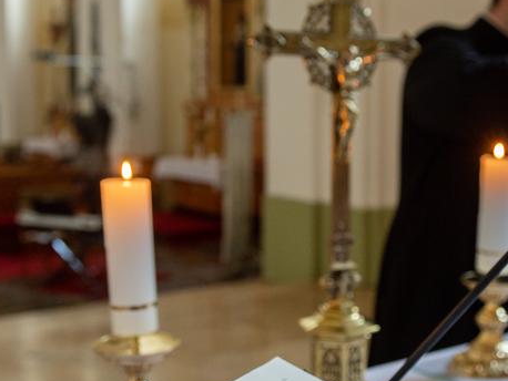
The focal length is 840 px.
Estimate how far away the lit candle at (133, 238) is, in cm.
109.0
